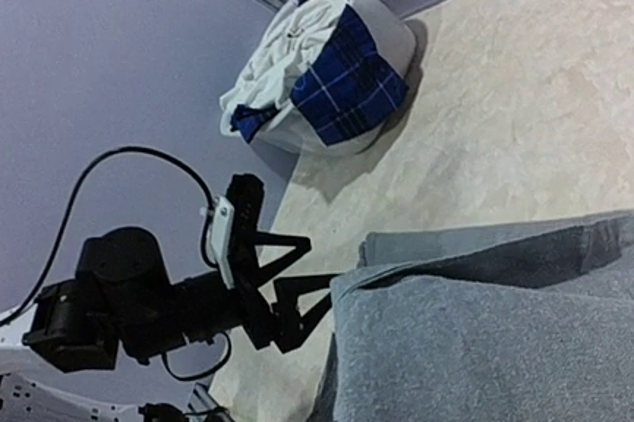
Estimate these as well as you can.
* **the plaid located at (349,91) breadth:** 129 mm
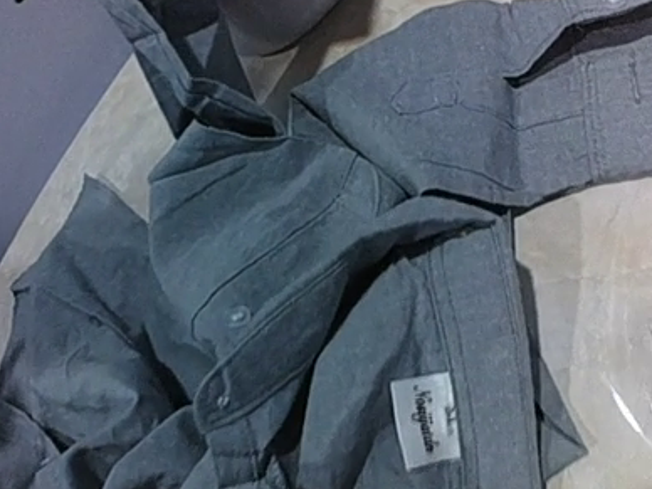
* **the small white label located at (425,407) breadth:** 21 mm
